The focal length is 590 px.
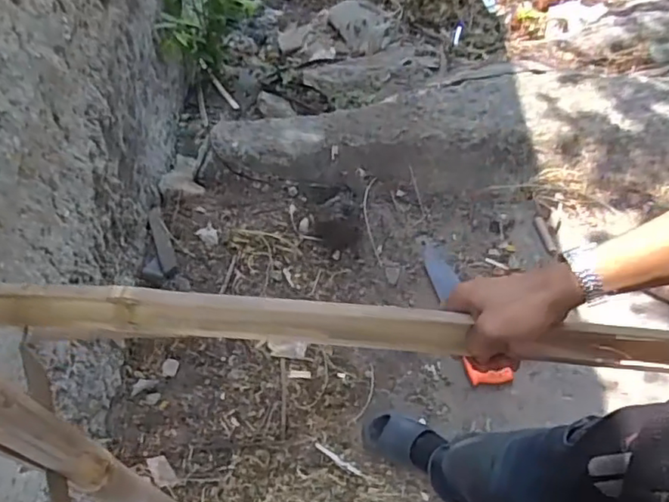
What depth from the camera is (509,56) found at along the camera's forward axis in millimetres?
2338

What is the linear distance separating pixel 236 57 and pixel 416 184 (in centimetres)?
118.7

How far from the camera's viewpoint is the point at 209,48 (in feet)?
8.249

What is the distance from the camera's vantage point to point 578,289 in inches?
21.19

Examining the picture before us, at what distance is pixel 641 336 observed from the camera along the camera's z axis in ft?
1.925

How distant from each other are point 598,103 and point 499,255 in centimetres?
59.9

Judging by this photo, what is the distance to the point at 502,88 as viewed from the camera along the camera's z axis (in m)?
1.990

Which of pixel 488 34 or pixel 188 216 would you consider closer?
pixel 188 216

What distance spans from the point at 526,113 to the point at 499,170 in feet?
0.667

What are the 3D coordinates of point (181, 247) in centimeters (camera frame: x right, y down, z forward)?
(-45.1, -0.8, 172.4)

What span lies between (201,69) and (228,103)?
11.52 inches

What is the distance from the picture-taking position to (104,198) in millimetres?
1519

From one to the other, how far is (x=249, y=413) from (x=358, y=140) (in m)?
0.911

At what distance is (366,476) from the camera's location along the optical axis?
1449mm

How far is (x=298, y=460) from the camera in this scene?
1.453 metres

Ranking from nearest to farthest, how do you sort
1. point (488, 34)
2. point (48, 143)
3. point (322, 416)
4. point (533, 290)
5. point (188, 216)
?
point (533, 290) → point (48, 143) → point (322, 416) → point (188, 216) → point (488, 34)

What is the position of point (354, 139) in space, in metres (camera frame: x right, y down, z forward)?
(0.059, -0.348, 1.894)

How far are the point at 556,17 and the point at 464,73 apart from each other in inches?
27.75

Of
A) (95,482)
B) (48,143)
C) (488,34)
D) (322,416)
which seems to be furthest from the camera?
(488,34)

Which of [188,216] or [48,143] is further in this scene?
[188,216]

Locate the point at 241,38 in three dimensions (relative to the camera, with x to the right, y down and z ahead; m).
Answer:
(-0.431, -0.965, 2.759)

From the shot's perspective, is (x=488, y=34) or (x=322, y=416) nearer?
(x=322, y=416)

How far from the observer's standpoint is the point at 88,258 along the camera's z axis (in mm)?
1369
